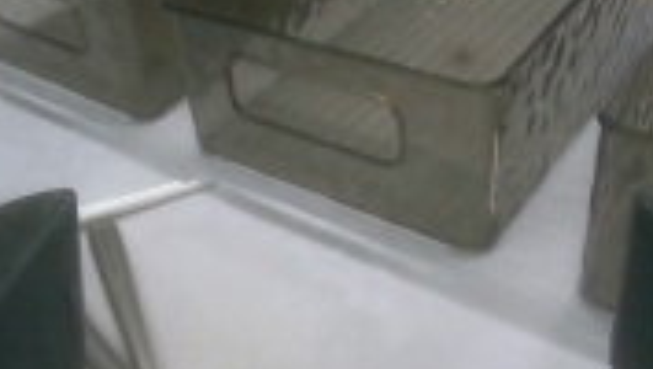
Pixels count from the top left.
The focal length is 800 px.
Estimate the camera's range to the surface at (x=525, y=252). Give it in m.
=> Approximately 0.311 m
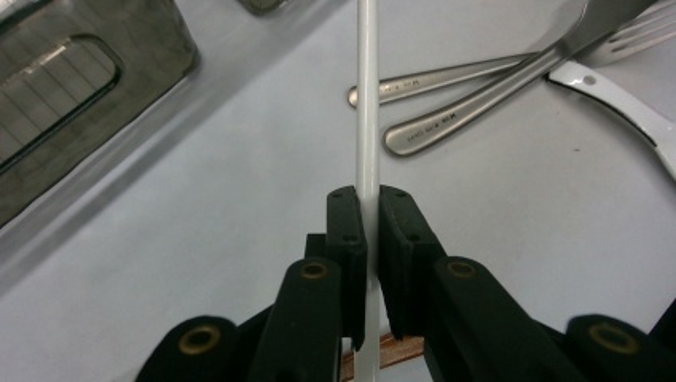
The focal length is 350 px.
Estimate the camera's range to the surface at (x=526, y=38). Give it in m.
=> Approximately 0.199 m
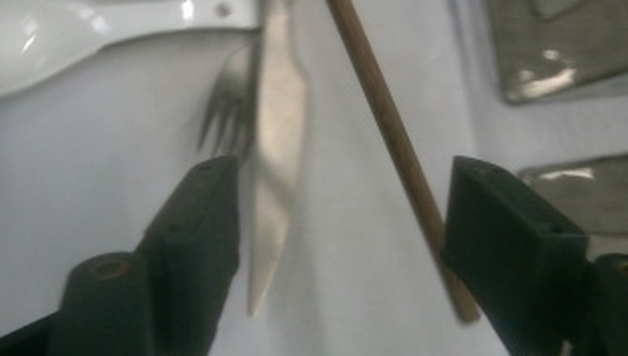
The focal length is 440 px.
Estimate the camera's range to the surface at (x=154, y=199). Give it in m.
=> Approximately 0.170 m
